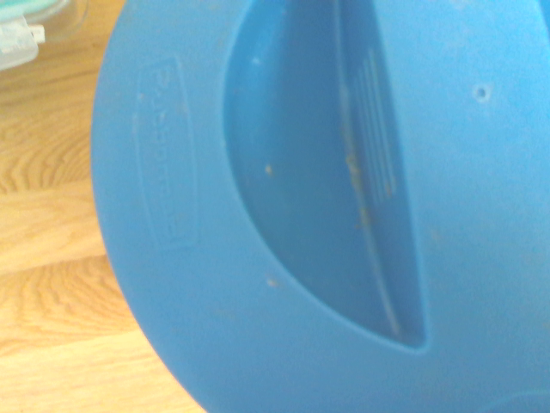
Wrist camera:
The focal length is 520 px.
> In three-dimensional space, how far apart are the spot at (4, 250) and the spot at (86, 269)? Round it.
approximately 5 centimeters
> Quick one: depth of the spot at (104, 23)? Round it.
approximately 36 centimeters
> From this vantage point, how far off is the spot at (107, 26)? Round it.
approximately 36 centimeters
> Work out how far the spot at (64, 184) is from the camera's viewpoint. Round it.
approximately 34 centimeters
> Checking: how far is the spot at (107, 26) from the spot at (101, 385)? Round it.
approximately 24 centimeters
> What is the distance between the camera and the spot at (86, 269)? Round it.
approximately 33 centimeters
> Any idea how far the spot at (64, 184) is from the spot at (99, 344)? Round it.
approximately 10 centimeters
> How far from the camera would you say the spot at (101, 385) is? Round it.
approximately 31 centimeters
